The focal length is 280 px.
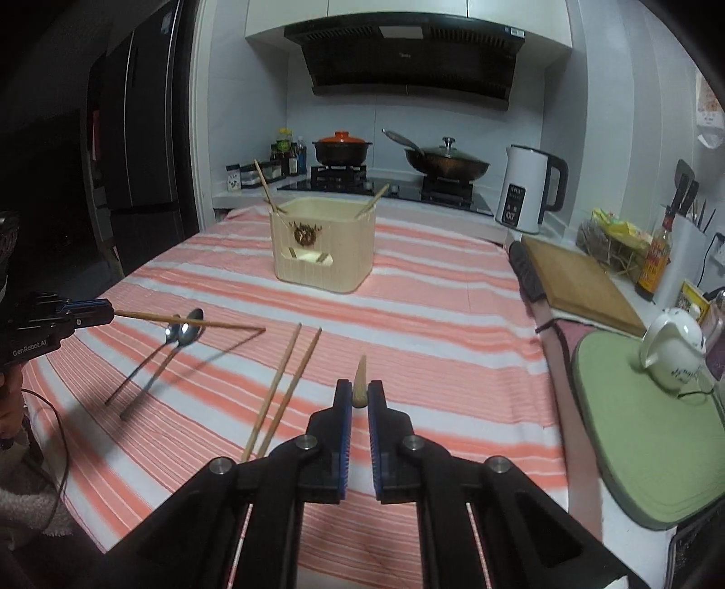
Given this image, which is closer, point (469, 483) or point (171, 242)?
point (469, 483)

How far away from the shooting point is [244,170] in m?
0.93

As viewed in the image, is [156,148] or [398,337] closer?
[398,337]

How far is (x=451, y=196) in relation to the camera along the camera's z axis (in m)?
0.88

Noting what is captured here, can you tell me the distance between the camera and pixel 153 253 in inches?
43.63

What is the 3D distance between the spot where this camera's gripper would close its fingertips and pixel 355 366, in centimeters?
19.7

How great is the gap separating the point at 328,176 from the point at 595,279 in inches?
37.43

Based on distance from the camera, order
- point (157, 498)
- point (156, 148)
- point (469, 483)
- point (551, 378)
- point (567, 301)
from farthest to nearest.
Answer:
point (156, 148) > point (567, 301) > point (551, 378) > point (157, 498) > point (469, 483)

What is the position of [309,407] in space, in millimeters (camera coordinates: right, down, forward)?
(-49, 98, 273)

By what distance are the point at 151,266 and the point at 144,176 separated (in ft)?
2.54

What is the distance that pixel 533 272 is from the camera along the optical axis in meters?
0.43

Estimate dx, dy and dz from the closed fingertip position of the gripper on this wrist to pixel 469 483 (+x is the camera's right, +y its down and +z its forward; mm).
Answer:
(28, 7, -72)

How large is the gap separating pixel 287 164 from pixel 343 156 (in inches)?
15.67

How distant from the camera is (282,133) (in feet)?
3.68

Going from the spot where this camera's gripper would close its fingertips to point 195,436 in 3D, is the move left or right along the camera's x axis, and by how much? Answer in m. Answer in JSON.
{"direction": "left", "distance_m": 0.166}

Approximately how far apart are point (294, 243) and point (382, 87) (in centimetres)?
102.7

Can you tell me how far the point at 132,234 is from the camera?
3.619 feet

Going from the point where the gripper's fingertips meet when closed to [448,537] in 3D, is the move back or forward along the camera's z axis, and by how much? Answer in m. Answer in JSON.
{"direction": "back", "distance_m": 0.091}

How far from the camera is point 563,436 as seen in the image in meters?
0.21

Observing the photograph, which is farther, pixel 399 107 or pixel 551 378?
pixel 399 107

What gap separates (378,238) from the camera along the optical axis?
0.66 metres

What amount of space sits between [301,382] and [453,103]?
1.29 m

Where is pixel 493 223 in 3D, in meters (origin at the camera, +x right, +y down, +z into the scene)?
(0.381, -0.251, 0.687)

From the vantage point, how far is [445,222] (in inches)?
28.12

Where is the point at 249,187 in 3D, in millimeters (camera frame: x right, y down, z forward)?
(-431, -505, 977)

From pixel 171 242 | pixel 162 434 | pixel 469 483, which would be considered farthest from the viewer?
pixel 171 242

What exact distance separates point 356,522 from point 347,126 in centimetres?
144.0
